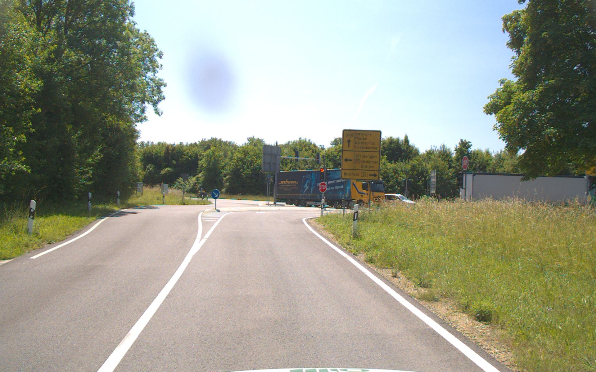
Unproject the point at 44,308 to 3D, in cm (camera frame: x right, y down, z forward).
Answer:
(-317, 147, 616)

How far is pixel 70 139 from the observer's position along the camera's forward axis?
30.2 meters

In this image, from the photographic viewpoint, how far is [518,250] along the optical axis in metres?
10.7

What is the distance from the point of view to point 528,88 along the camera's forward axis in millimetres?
22795

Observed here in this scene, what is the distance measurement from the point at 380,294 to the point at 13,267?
6.58 meters

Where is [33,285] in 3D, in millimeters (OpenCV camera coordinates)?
(-4044, 1467, 7536)

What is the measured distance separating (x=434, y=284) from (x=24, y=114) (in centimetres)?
2031

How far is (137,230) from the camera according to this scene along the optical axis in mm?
16357

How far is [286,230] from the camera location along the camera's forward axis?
17.4 metres

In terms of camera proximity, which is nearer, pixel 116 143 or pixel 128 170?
pixel 116 143

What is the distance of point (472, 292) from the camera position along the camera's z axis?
6.91m

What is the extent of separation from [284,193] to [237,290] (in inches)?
2127

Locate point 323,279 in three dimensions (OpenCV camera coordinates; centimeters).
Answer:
(34, 150, 820)

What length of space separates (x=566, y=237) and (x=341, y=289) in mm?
5921

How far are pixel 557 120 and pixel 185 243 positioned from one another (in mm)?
14039

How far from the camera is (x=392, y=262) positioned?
1036 centimetres

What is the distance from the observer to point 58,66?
22927mm

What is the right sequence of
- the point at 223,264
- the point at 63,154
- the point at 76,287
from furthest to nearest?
the point at 63,154 > the point at 223,264 > the point at 76,287

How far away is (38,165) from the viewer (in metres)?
24.9

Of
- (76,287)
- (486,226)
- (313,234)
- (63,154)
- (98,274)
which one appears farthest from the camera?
(63,154)

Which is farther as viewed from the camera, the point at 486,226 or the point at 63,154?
the point at 63,154

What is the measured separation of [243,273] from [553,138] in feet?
48.7

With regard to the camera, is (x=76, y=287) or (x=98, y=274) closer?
(x=76, y=287)
